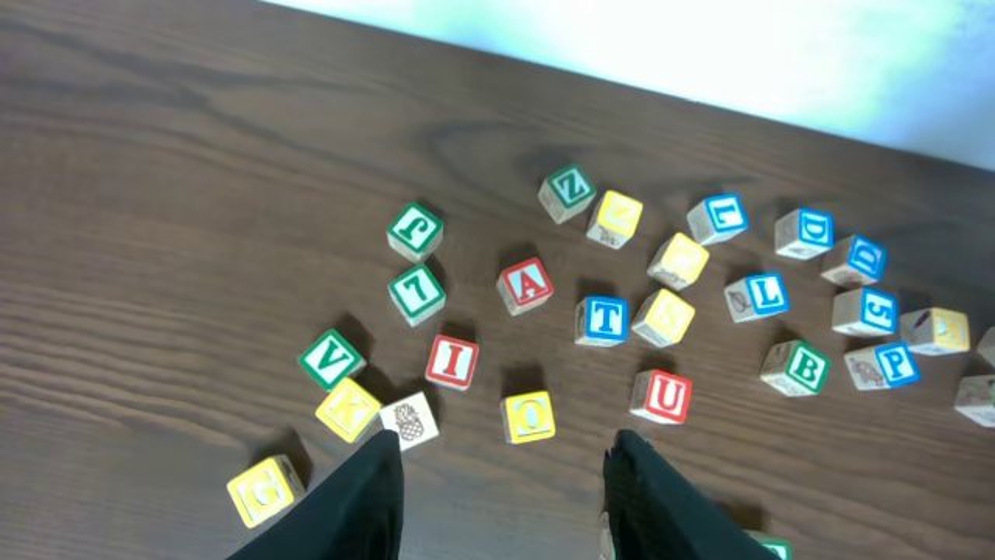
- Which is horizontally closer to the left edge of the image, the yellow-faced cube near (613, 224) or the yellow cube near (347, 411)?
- The yellow cube.
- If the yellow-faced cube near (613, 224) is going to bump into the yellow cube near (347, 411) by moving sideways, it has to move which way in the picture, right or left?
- Left.
